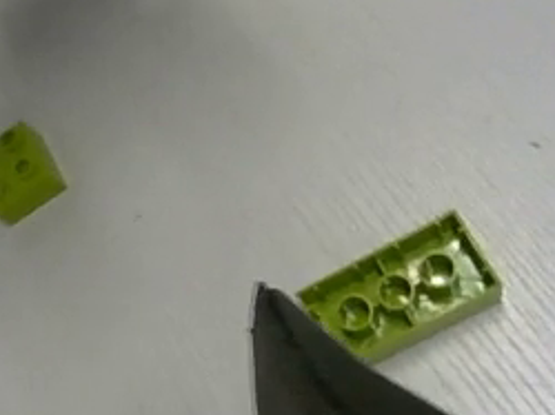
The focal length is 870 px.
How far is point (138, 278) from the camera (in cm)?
36.4
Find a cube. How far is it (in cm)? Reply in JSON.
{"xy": [18, 169], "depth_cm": 38.0}
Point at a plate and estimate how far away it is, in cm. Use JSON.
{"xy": [402, 287], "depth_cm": 31.1}
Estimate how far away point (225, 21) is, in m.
0.386
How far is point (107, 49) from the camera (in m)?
0.404
